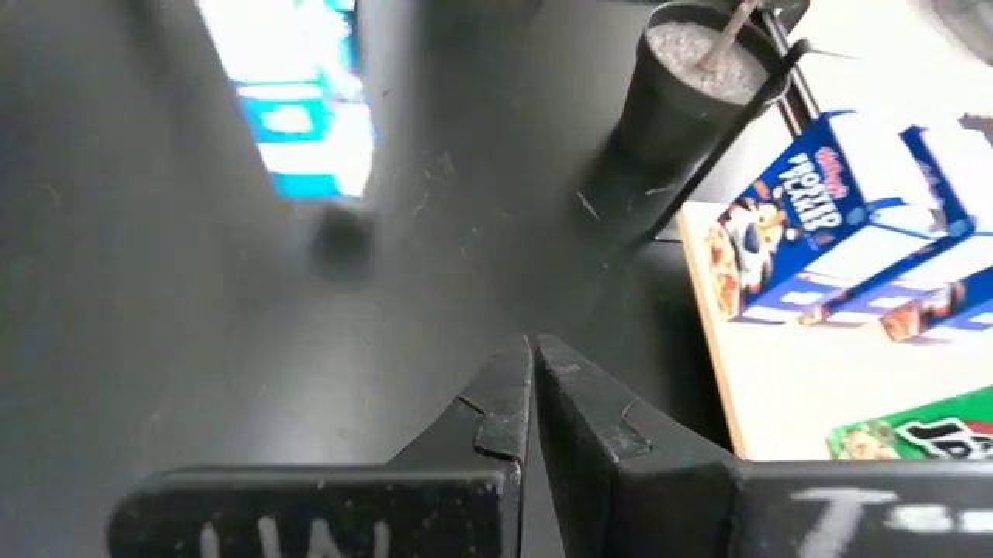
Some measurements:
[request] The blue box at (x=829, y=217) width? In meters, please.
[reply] 0.081 meters
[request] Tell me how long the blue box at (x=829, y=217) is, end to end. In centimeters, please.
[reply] 12.5 centimeters
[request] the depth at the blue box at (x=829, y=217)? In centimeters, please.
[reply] 25.2 centimeters
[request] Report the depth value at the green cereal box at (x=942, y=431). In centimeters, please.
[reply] 24.0 centimeters
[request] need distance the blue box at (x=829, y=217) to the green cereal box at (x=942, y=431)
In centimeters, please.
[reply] 11.5 centimeters
